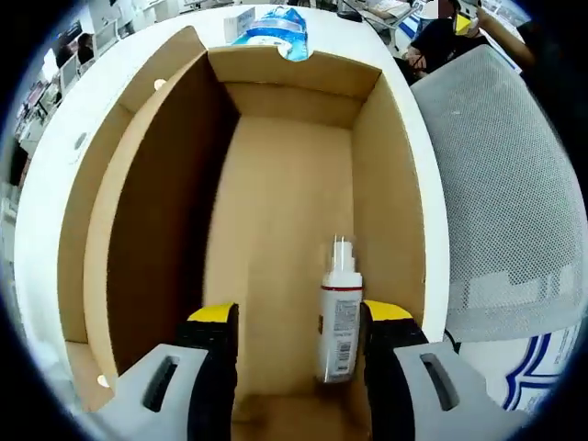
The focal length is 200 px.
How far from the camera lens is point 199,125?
13.2cm

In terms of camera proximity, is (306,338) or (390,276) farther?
(306,338)

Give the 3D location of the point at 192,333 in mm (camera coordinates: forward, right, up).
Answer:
(66, -49, -52)

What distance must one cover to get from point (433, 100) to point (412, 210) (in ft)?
1.02

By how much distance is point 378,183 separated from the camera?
0.13 metres

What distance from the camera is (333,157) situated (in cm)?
19.0

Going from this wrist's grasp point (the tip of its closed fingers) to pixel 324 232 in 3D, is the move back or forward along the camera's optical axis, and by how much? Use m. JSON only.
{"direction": "forward", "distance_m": 0.043}

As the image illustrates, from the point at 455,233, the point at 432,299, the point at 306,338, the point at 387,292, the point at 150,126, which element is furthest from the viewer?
the point at 455,233

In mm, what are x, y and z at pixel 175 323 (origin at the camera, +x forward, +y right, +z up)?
(108, -94, -80)

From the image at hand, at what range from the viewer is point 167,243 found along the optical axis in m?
0.11

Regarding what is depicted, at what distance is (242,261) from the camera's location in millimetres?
150

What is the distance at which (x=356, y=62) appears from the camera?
0.377ft

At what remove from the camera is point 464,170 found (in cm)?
20.1

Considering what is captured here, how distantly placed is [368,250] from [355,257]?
0.082 feet

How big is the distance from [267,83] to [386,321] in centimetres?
19.9

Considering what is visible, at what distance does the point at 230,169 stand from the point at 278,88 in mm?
89

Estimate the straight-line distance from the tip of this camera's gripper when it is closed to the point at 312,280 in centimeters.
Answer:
3.3

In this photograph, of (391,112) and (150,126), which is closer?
(150,126)

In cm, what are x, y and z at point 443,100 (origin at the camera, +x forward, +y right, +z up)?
(22.3, 25.0, 20.6)

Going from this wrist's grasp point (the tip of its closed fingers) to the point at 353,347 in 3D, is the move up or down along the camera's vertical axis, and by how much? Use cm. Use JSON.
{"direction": "down", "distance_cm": 4.5}

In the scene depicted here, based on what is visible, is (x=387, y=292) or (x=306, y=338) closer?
(x=387, y=292)

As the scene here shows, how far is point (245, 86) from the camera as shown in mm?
146

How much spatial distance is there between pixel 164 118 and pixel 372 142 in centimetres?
15.6

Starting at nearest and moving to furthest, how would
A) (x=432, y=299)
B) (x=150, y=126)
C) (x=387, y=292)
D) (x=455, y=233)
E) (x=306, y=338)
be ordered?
(x=150, y=126), (x=387, y=292), (x=306, y=338), (x=432, y=299), (x=455, y=233)

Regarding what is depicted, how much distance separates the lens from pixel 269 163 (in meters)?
0.17

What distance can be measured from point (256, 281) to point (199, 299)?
0.173ft

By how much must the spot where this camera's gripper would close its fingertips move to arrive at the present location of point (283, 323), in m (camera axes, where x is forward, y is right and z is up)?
(0.018, -0.012, -0.036)
